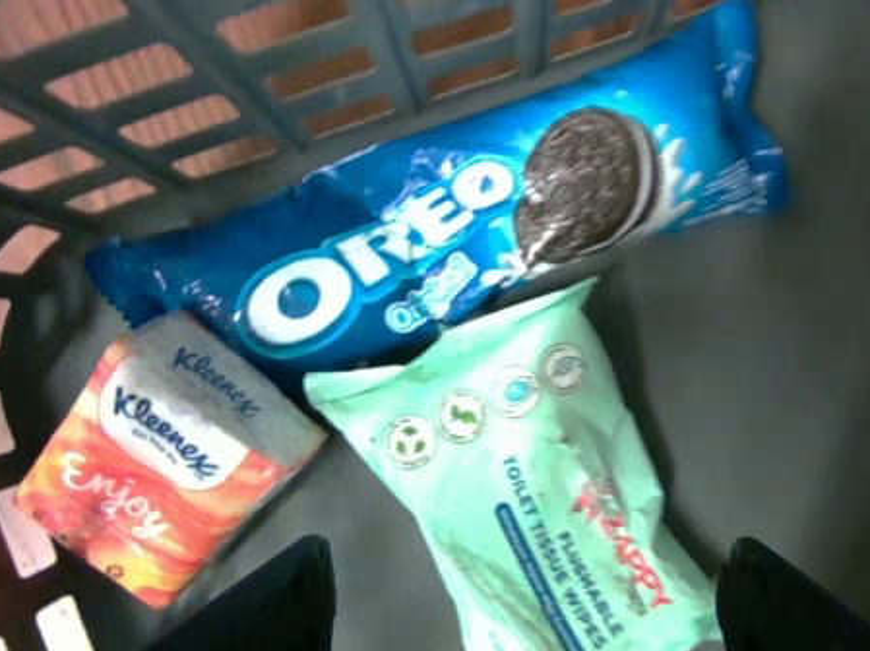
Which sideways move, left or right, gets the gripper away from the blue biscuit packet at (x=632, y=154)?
left
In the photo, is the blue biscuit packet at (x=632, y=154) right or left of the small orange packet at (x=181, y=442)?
right
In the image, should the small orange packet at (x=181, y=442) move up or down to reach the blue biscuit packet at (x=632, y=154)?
up
